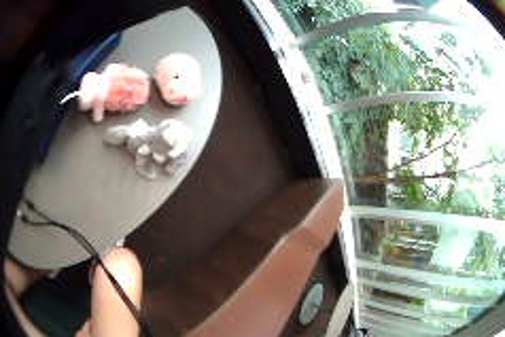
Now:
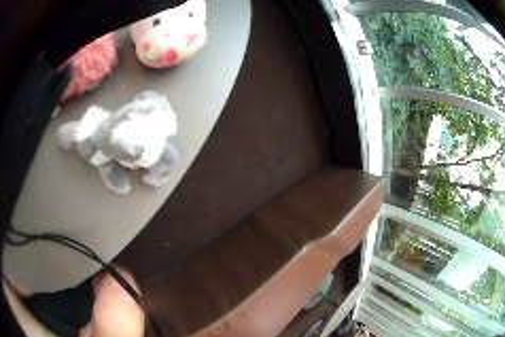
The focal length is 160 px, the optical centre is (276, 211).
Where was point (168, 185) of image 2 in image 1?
[177, 175]
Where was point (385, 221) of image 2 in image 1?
[359, 223]
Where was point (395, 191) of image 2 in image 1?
[362, 195]
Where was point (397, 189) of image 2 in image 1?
[361, 190]
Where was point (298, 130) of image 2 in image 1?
[263, 153]
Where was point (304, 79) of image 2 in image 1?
[263, 111]
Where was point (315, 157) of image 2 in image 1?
[281, 175]
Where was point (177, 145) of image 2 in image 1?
[183, 151]
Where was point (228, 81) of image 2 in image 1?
[210, 114]
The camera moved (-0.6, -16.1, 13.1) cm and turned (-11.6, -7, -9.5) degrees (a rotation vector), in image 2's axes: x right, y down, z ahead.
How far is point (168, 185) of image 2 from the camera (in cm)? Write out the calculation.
Same point in image 1: (177, 175)
Lens distortion: too large to triangulate
Depth by eye: about 23.1 cm
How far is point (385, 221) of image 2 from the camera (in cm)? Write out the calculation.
Same point in image 1: (359, 223)
Lens distortion: too large to triangulate
Depth by eye: about 168.9 cm
